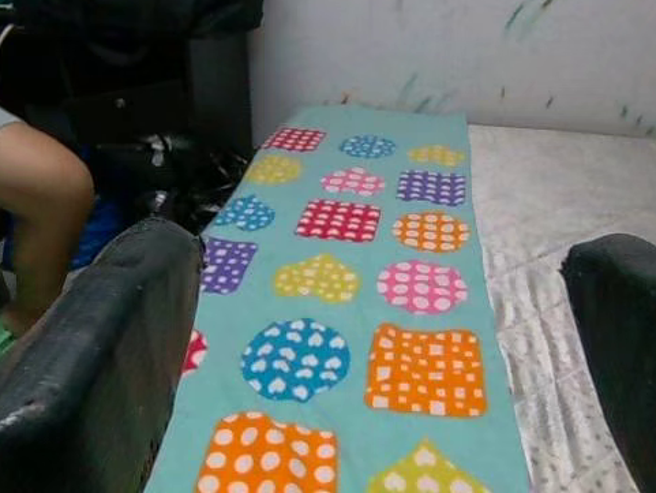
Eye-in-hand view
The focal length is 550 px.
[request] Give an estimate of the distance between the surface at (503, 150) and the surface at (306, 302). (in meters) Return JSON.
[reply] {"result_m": 0.706}
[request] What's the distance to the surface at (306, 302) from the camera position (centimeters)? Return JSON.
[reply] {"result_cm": 72.0}
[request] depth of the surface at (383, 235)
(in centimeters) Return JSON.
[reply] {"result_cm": 87.2}
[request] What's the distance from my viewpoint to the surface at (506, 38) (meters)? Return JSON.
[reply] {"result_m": 1.286}
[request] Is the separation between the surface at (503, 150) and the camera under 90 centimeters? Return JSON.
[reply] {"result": false}
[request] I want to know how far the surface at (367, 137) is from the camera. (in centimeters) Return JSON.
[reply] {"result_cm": 122.4}
